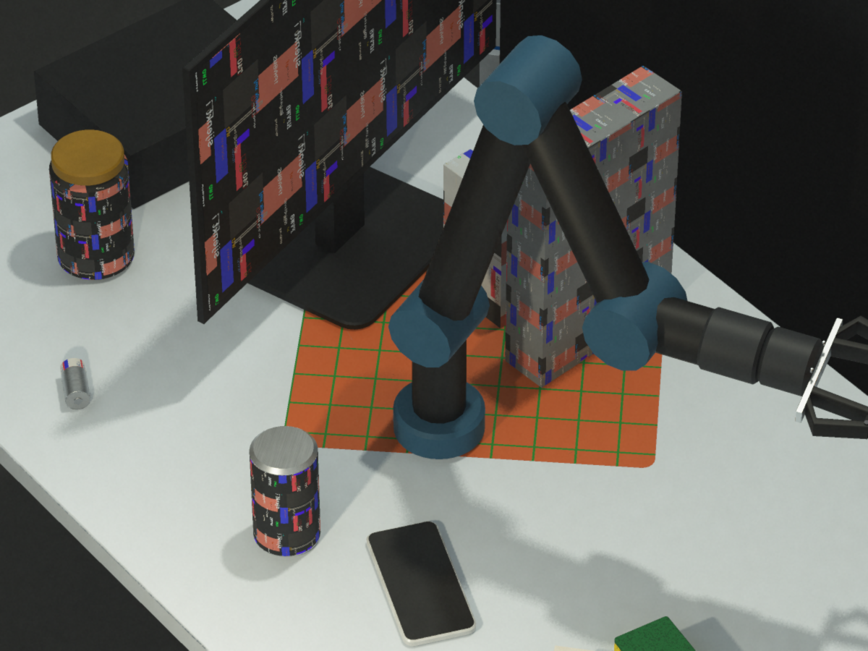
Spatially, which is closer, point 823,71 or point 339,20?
point 339,20

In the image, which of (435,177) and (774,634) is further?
(435,177)

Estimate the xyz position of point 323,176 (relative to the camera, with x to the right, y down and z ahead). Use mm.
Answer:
(-113, -153, 3886)

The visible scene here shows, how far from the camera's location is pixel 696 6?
4315mm

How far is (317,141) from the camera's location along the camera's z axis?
3.844 metres

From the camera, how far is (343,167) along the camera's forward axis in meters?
3.917

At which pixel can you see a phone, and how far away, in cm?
[421,584], 365.6 cm

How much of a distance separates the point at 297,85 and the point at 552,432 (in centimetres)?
43.4

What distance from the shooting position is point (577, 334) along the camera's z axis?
3.859 m

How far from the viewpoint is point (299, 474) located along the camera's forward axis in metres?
3.616

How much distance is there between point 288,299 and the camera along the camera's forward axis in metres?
3.953

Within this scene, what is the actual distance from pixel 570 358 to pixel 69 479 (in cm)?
52.7

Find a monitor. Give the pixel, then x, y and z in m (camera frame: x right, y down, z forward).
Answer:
(315, 148), at (-0.120, -0.180, 3.847)

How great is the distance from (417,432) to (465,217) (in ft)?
0.975

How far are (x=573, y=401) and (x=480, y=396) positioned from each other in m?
0.104

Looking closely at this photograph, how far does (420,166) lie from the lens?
411.8cm

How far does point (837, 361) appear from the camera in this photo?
4.406 m

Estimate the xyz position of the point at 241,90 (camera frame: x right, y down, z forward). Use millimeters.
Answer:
(-187, -228, 3667)

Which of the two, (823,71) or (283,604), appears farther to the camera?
(823,71)
